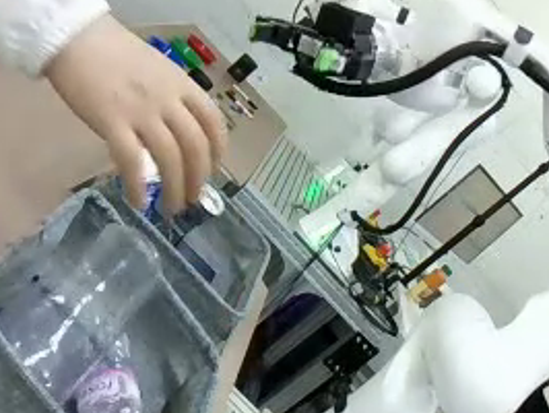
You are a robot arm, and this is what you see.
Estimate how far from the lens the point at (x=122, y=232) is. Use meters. roughly 0.702 meters
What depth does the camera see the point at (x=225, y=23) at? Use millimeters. roughly 3299 millimeters
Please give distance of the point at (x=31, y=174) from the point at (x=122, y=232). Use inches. roughly 8.1 inches
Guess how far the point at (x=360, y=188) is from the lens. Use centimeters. roughly 223.5 centimeters
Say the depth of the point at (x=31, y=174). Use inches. roughly 33.2 inches
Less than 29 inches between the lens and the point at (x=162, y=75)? yes
